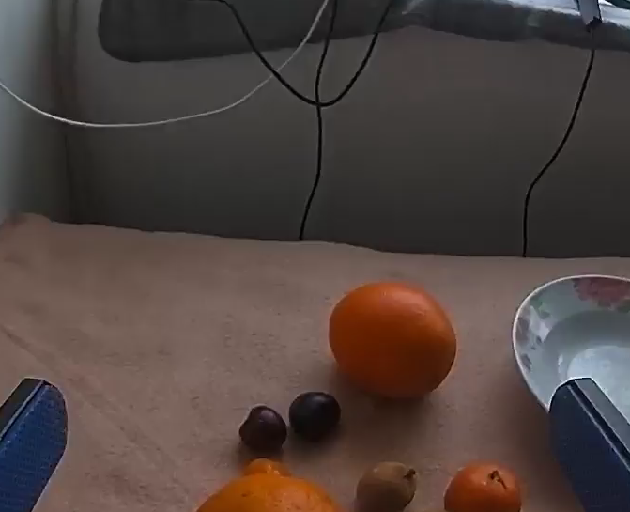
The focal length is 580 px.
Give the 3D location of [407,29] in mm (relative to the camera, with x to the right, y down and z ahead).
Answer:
(88, -210, 505)

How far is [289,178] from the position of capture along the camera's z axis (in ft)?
1.903

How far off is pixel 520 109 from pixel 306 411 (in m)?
0.394

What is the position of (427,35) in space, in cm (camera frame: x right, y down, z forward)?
(10.7, -20.6, 50.7)

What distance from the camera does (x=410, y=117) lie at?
547 mm

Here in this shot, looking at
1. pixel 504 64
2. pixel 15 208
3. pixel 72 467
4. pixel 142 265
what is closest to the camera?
pixel 72 467

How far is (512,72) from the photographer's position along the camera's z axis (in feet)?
1.718

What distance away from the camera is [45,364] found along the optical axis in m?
0.326

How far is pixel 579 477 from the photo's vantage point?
0.300ft

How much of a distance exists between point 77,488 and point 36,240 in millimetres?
248

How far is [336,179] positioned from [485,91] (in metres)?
0.175

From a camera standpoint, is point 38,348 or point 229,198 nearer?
point 38,348

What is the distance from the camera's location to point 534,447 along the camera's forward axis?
29.9 cm

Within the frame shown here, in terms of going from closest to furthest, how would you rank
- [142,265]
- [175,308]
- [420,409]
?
[420,409] → [175,308] → [142,265]

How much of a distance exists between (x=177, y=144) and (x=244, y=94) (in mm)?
89

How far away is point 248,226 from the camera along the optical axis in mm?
611

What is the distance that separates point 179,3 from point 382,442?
1.389ft

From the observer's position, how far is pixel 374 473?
0.857ft

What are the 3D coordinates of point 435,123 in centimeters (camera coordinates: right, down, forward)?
(11.9, -13.0, 55.0)

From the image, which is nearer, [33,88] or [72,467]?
[72,467]

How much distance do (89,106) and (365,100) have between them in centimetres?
28.5

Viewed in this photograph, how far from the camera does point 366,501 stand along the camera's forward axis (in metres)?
0.256

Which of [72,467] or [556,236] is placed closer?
[72,467]
